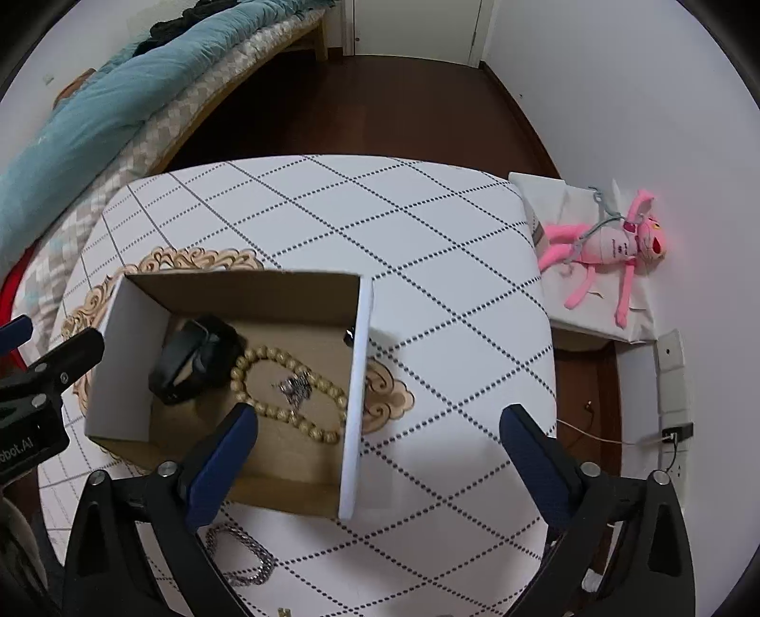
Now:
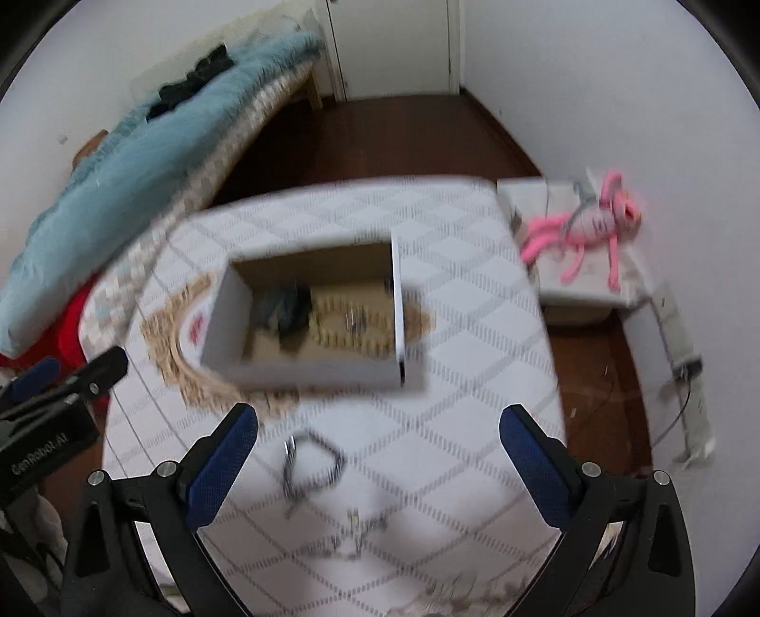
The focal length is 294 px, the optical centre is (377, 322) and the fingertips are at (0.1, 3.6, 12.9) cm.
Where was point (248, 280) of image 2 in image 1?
[157, 299]
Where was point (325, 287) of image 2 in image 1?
[264, 326]
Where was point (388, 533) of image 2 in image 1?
out of view
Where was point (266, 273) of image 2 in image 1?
[184, 294]
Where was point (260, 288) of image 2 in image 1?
[176, 311]
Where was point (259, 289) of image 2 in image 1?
[175, 312]
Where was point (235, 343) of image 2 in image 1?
[137, 392]
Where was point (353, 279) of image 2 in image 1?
[303, 320]
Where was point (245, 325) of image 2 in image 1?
[151, 366]
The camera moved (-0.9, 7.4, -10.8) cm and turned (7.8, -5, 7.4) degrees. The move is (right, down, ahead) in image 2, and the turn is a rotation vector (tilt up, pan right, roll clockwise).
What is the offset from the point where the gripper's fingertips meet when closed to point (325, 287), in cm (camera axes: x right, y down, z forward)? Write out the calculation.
Same point in image 1: (264, 326)
Lens distortion: small
With the camera's turn undone = (264, 326) rotated by (-7.8, 5, -7.4) degrees = (295, 378)
Parallax in y = 378 − 287 = 91 px
Pixels from centre = 378 − 322 = 56 px
Depth = (focal length × move down − pixels from centre × move ahead) ÷ parallax = (294 × 7.4 − 56 × (-10.8)) ÷ 91 = (2175.6 − (-604.8)) ÷ 91 = 2780.4 ÷ 91 = 30.6 cm
Right of the camera = (x − centre x) × depth ÷ focal length = (325 − 377) × 30.6 ÷ 294 = -5.4 cm
Down from the camera = (y − centre y) × depth ÷ focal length = (287 − 322) × 30.6 ÷ 294 = -3.6 cm
From the fingertips = (right, down, depth) − fingertips = (-5.4, -3.6, 30.6) − (0.1, 3.6, 12.9) = (-5.5, -7.2, 17.7) cm
Between the fingers? no
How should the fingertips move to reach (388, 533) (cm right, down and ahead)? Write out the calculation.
Same point in image 1: out of view, so can't triangulate
Depth by eye ≈ 19.7 cm
Right of the camera ≈ 0.9 cm
Down from the camera ≈ 17.4 cm
From the fingertips = (right, down, depth) − fingertips = (0.9, 17.4, 19.7) − (0.1, 3.6, 12.9) = (0.8, 13.8, 6.8) cm
Between the fingers? no
